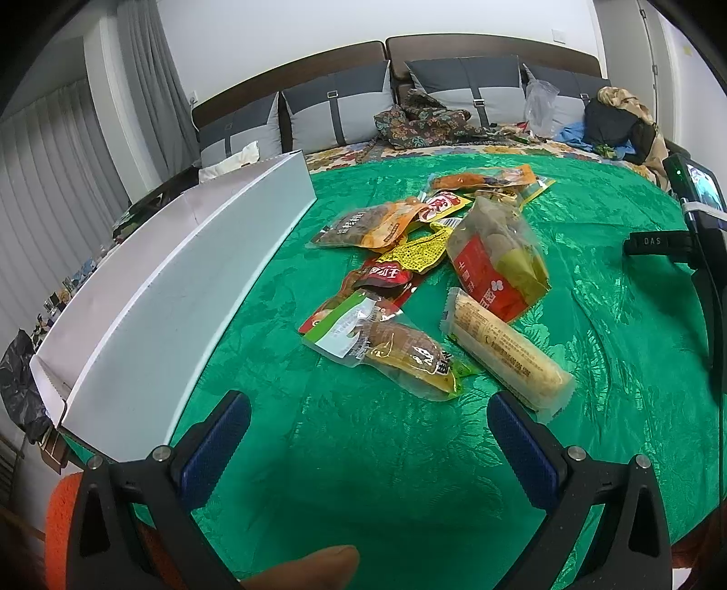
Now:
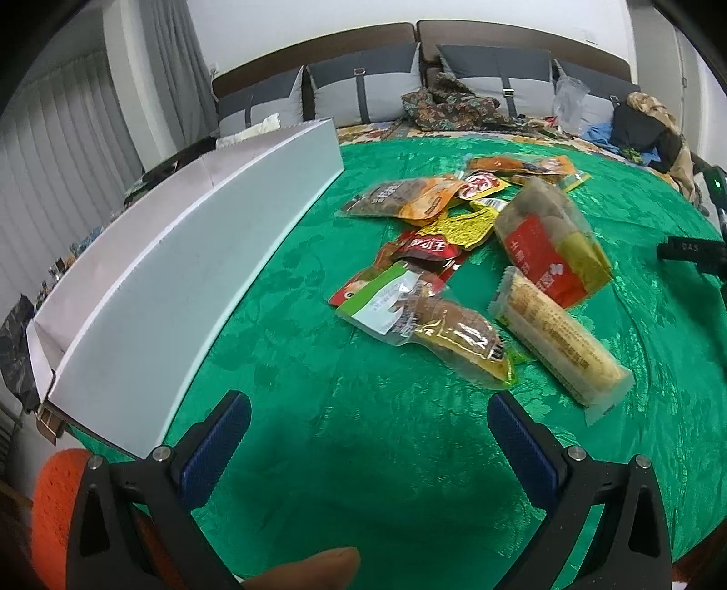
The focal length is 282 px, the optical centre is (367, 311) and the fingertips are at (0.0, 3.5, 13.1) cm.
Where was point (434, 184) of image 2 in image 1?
[395, 210]
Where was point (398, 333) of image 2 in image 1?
[354, 356]
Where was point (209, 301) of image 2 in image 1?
[196, 334]
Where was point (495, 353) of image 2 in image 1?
[440, 368]
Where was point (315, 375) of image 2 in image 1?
[288, 396]
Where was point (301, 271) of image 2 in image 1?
[275, 303]
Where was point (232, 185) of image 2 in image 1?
[214, 222]
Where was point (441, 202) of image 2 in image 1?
[399, 228]
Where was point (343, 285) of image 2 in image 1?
[311, 314]
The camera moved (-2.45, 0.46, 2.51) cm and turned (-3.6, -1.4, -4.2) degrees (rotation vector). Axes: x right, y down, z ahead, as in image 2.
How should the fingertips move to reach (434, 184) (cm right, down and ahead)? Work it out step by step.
Match in image 1: (395, 210)
Lens distortion: too large to triangulate
Estimated depth ≈ 28.7 cm
Right of the camera ≈ 7.5 cm
Down from the camera ≈ -14.3 cm
From the fingertips = (right, down, depth) - fingertips = (7.5, -14.3, 28.7) - (0.0, 3.5, 13.1) = (7.5, -17.8, 15.6) cm
Between the fingers? no
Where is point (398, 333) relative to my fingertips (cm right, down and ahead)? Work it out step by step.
Match in image 1: (354, 356)
Lens distortion: small
Corrected for the turn = (354, 356) rotated by (3.6, 1.4, 4.2) degrees = (358, 337)
Shift in x = 358 - 398 = -40 px
Pixels from centre = 358 - 367 = -9 px
Depth = (focal length · move right - pixels from centre · move ahead) / shift = (282 · (-2.45) - (-9) · 2.51) / (-40) = (-690.9 - (-22.59)) / (-40) = -668.31 / (-40) = 16.7 cm
Right of the camera = (x - centre x) · depth / focal length = (398 - 367) · 16.7 / 282 = 1.8 cm
Down from the camera = (y - centre y) · depth / focal length = (333 - 311) · 16.7 / 282 = 1.3 cm
From the fingertips = (right, down, depth) - fingertips = (1.8, 1.3, 16.7) - (0.0, 3.5, 13.1) = (1.8, -2.2, 3.6) cm
Between the fingers? no
